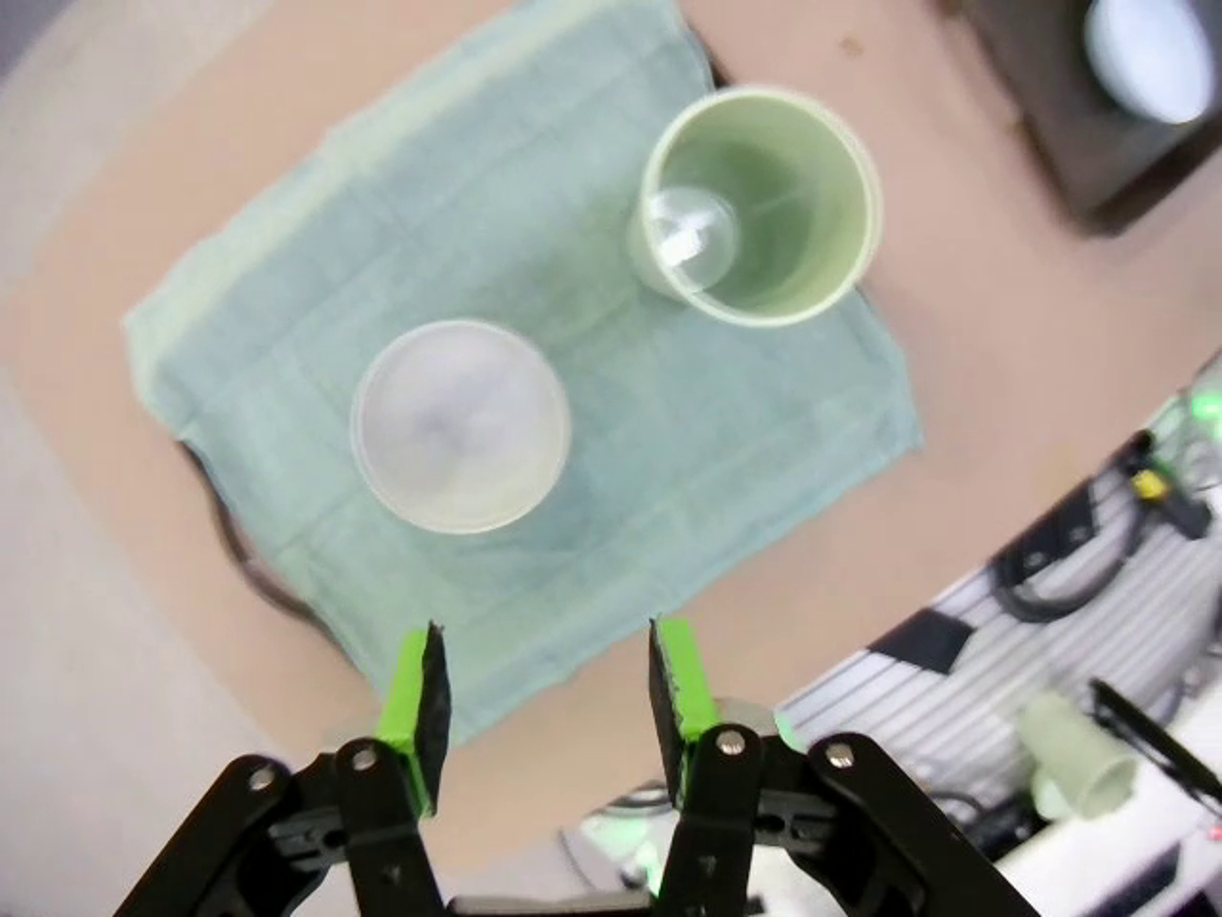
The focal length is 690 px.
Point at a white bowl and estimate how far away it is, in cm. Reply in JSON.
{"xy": [461, 426], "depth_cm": 40.7}
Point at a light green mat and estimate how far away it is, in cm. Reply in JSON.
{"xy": [556, 251], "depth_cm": 38.4}
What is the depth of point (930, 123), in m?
0.371
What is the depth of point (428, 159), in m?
0.356
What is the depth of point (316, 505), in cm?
42.0
